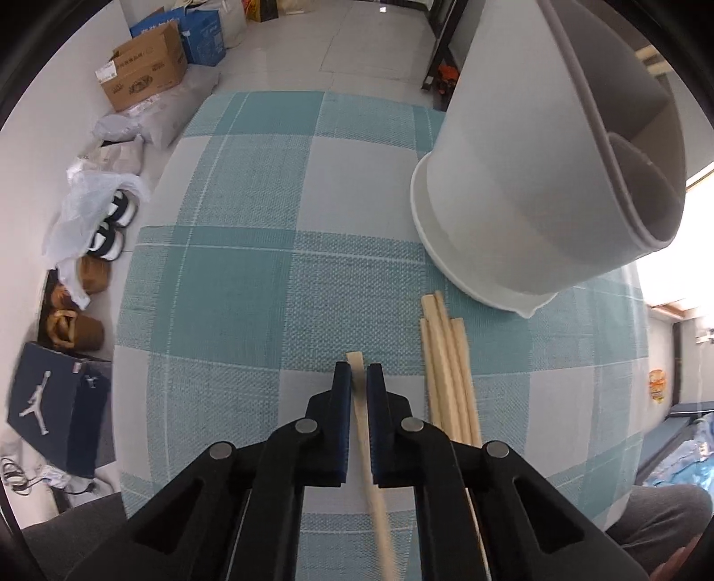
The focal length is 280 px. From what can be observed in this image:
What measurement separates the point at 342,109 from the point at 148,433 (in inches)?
9.54

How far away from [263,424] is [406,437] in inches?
2.96

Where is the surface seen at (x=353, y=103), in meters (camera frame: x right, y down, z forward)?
(-0.002, -0.154, 0.169)

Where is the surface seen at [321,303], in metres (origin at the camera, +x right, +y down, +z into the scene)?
(-0.017, -0.001, 0.133)

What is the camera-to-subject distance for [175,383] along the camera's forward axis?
11.3 centimetres

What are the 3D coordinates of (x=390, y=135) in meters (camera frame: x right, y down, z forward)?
(0.024, -0.119, 0.165)

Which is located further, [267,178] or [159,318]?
[267,178]

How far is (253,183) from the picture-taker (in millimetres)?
142

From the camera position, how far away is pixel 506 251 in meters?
0.096

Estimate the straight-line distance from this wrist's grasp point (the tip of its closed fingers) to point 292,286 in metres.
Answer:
0.054

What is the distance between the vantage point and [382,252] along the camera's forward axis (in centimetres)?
14.4

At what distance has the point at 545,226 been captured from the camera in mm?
71

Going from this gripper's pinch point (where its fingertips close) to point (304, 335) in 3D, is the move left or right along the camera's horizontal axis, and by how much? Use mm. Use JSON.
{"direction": "left", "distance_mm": 24}

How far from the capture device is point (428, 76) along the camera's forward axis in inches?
27.53

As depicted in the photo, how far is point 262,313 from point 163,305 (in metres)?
0.057

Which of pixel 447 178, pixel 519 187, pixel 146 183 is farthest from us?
pixel 146 183

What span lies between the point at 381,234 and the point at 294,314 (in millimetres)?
63

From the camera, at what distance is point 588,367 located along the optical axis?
0.482 ft

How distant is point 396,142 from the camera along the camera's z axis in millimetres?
164

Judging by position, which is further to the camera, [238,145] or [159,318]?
[238,145]

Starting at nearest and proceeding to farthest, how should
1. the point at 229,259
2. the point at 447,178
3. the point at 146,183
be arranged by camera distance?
the point at 447,178 < the point at 229,259 < the point at 146,183

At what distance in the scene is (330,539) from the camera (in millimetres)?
105

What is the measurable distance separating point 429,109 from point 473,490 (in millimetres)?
247

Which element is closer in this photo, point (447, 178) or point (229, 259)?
point (447, 178)

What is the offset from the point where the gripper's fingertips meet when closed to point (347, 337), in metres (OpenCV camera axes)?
(-0.004, -0.020, 0.001)

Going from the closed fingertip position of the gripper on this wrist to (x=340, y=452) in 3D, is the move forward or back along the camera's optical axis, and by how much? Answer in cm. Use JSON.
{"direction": "back", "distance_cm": 6.1}
